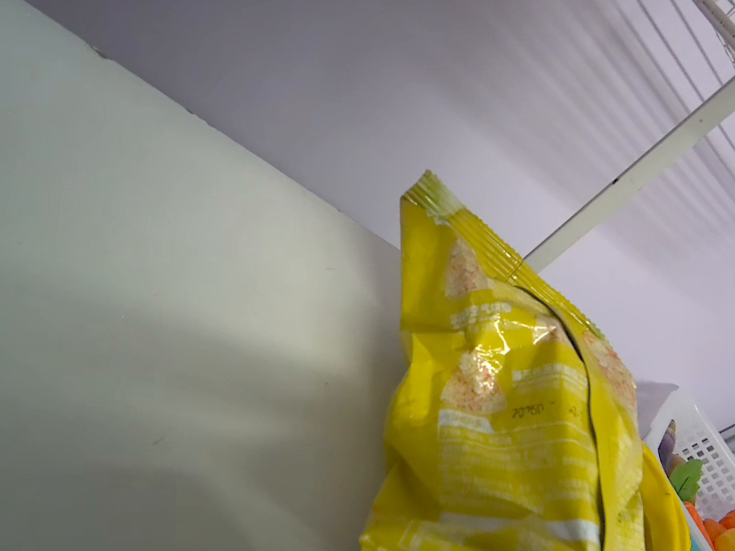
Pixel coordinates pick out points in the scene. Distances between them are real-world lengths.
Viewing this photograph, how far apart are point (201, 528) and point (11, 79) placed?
12.0 centimetres

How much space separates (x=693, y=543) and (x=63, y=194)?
465 mm

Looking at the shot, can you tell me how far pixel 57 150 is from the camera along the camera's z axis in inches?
5.72

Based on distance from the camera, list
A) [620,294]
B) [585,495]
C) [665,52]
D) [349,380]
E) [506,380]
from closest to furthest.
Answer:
1. [585,495]
2. [506,380]
3. [349,380]
4. [665,52]
5. [620,294]

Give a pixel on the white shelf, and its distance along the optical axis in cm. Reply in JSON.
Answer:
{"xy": [11, 340], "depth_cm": 11.1}

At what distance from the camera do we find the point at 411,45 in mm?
280

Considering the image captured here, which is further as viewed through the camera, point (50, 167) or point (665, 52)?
point (665, 52)

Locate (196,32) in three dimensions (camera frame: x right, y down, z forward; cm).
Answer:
(-8.2, -11.4, 27.6)

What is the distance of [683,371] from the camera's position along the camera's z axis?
54.4 cm

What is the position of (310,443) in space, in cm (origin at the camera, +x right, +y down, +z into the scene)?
(-1.5, 4.4, 13.4)

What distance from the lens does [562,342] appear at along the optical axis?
132mm

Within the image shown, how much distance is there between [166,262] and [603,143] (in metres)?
0.297

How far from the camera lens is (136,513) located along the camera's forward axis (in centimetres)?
10.3

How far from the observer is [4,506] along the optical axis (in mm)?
94

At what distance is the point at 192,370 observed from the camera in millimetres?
128

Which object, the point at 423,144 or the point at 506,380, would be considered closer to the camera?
the point at 506,380

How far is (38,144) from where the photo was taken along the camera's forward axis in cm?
14.3
